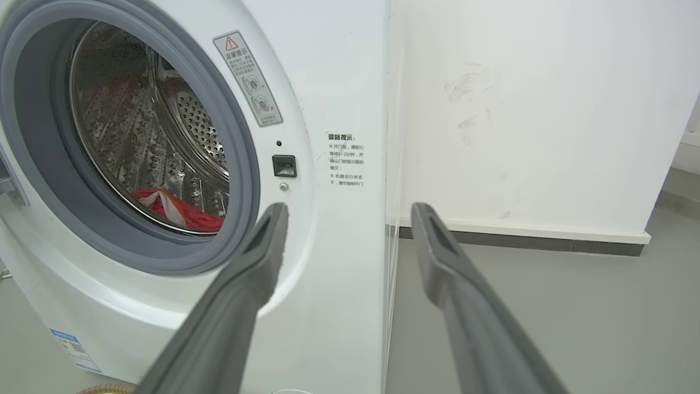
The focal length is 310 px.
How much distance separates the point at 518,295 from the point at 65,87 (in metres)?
0.981

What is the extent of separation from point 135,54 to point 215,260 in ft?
1.590

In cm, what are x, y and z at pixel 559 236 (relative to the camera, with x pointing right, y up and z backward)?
(59.4, -11.1, -88.5)

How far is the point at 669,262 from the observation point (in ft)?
2.788

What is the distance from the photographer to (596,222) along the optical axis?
85.8 cm

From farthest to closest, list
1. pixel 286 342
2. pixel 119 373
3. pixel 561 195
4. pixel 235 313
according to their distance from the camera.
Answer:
pixel 561 195, pixel 119 373, pixel 286 342, pixel 235 313

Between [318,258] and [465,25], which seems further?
[465,25]

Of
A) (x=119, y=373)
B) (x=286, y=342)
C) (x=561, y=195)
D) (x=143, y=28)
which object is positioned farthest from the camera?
(x=561, y=195)

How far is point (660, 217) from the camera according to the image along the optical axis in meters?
1.039

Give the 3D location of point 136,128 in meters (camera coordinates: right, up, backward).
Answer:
(-0.462, 0.149, -0.655)

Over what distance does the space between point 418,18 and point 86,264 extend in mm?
822

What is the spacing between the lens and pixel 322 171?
27.5cm

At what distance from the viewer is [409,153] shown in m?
0.894

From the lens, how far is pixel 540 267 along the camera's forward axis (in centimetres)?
86.4

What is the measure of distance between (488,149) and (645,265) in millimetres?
548

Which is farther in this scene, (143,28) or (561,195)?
(561,195)

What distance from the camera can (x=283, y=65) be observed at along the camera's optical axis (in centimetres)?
23.9

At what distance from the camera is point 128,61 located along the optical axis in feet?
1.910

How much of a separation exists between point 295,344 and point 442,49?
28.43 inches

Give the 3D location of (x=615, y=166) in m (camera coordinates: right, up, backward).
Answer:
(0.679, 0.079, -0.788)

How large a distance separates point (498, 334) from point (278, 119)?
0.840 ft

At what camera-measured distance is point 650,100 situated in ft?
2.329

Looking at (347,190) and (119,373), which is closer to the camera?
(347,190)
